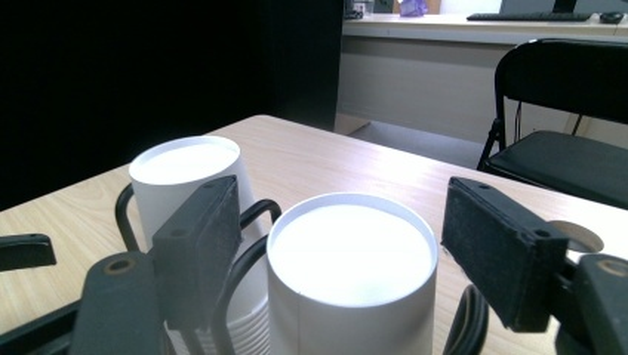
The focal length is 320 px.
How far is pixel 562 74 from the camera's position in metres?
0.741

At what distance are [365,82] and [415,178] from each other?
4.394ft

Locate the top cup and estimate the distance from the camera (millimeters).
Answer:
(351,256), 106 millimeters

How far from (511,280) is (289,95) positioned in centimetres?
130.2

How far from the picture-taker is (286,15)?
1256 mm

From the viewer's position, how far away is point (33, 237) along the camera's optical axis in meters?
0.210

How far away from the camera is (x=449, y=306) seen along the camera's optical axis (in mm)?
254

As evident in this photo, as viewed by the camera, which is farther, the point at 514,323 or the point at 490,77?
the point at 490,77

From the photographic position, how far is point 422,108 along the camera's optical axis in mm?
1526

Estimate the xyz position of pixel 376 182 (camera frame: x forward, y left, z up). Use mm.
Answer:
(421, -83, -7)

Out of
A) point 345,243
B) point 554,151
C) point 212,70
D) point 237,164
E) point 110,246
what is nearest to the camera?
point 345,243

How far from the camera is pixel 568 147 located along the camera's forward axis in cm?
96.6

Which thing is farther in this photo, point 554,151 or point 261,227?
point 554,151

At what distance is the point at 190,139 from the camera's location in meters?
0.182

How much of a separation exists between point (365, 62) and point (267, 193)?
1388mm

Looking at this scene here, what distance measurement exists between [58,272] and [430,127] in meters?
1.513

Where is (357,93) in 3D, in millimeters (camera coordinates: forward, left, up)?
(1719, -237, 444)

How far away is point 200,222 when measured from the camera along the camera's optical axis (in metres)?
0.076
